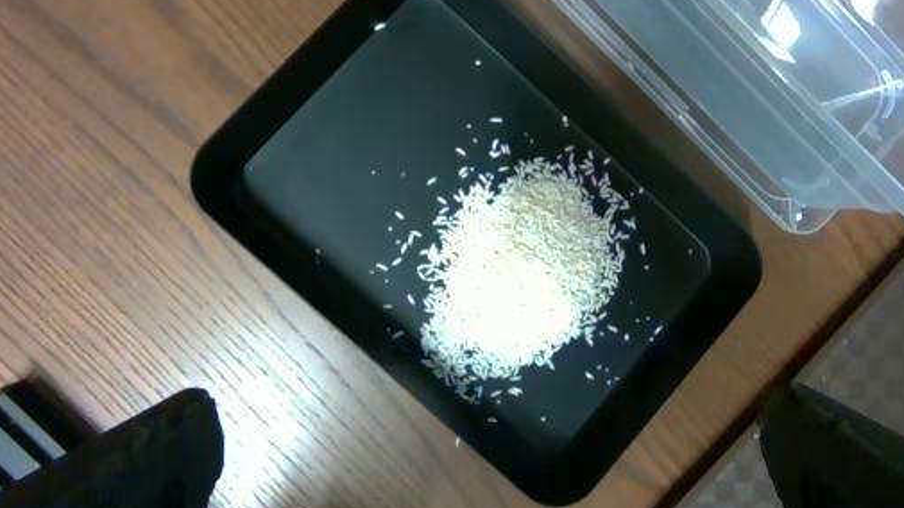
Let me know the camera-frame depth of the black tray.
approximately 0.348 m
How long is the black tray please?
approximately 0.295 m
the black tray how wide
approximately 0.204 m
